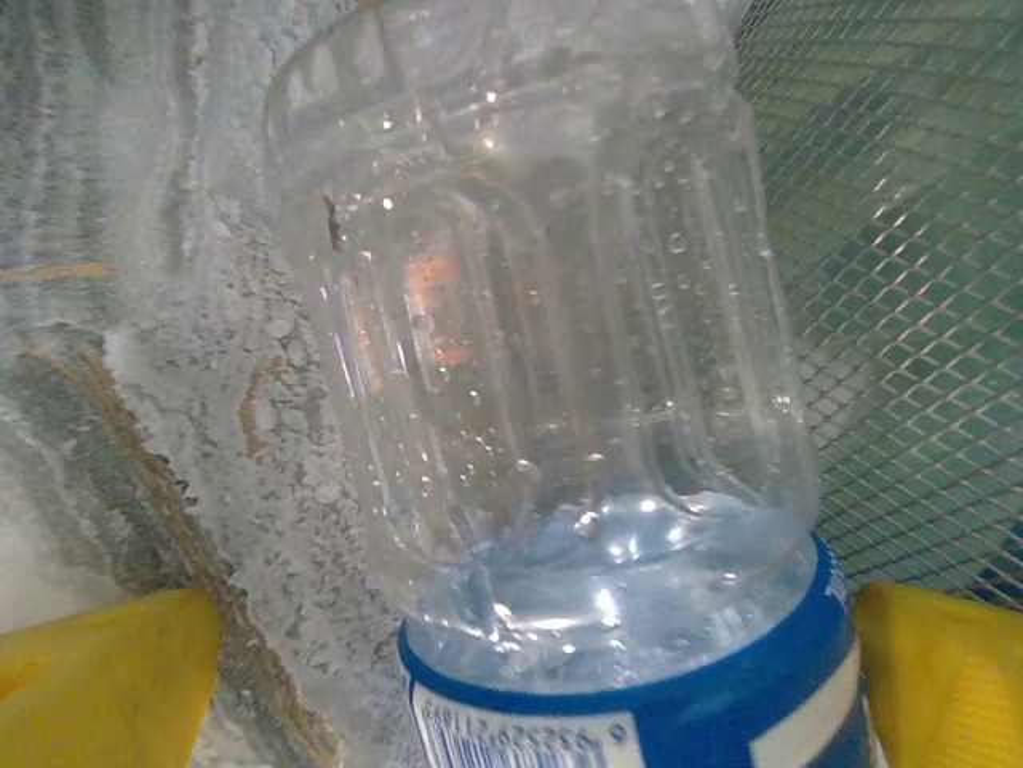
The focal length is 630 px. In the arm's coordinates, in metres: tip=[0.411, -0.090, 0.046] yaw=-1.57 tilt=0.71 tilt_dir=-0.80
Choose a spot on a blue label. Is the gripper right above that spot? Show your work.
Blue label: at (779, 704)
Going straight down, the gripper lands at: (528, 621)
Error right in the picture ~ 0.011 m
Error up in the picture ~ -0.002 m
Picture right, in the arm's axes = (cos(yaw), sin(yaw)) = (cos(-1.57), sin(-1.57)) = (0.001, -1.000)
Picture up, in the arm's axes = (-sin(yaw), cos(yaw)) = (1.000, 0.001)
Move = error right * picture right + error up * picture up = 0.011 * (0.001, -1.000) + (-0.002) * (1.000, 0.001) = (-0.002, -0.011) m
Target = tip + move = (0.411, -0.090) + (-0.002, -0.011) = (0.409, -0.101) m
Length of the move = sqrt((-0.002)**2 + (-0.011)**2) = 0.011 m
Lined up (within 0.02 m)? 0.011 < 0.02, so yes
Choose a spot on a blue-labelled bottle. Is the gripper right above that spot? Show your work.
Blue-labelled bottle: at (517, 183)
Going straight down, the gripper lands at: (528, 621)
Error right in the picture ~ 0.004 m
Error up in the picture ~ 0.069 m
Picture right, in the arm's axes = (cos(yaw), sin(yaw)) = (cos(-1.57), sin(-1.57)) = (0.001, -1.000)
Picture up, in the arm's axes = (-sin(yaw), cos(yaw)) = (1.000, 0.001)
Move = error right * picture right + error up * picture up = 0.004 * (0.001, -1.000) + 0.069 * (1.000, 0.001) = (0.069, -0.004) m
Target = tip + move = (0.411, -0.090) + (0.069, -0.004) = (0.480, -0.094) m
Length of the move = sqrt(0.069**2 + (-0.004)**2) = 0.069 m
Lined up (within 0.02 m)? 0.069 >= 0.02, so no
